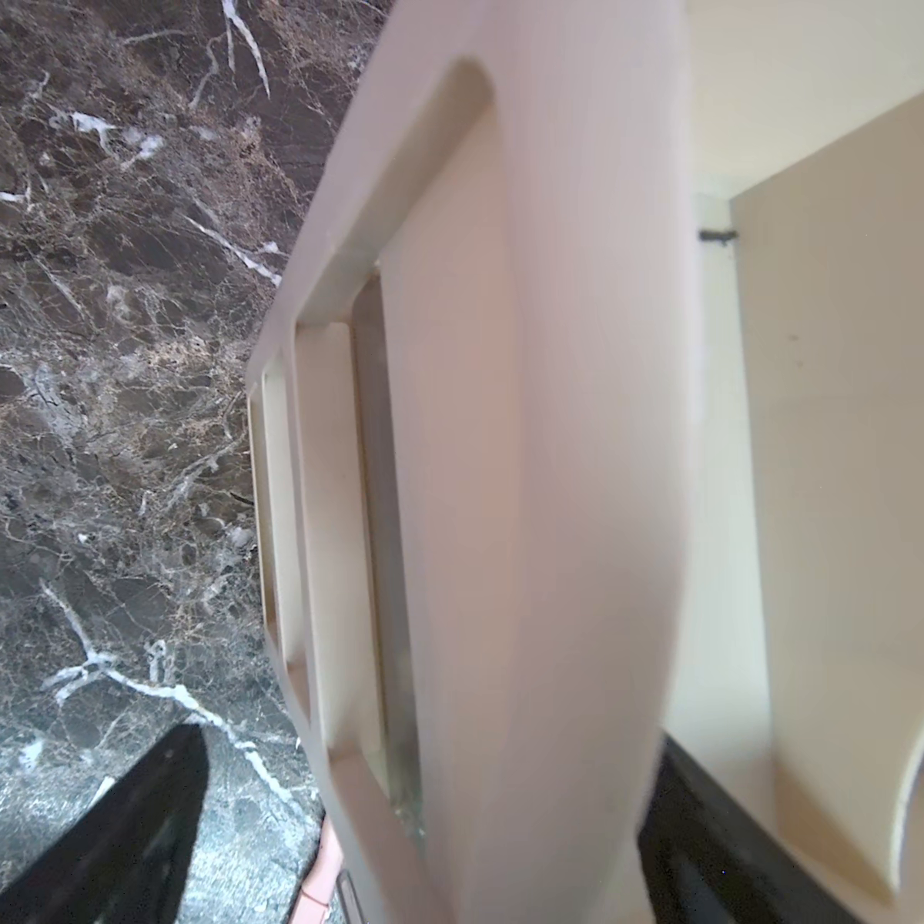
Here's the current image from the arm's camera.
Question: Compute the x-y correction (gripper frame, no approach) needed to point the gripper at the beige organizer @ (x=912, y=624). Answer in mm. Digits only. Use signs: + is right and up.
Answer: (90, 21)

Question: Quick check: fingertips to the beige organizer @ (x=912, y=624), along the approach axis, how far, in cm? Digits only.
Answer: 0.8

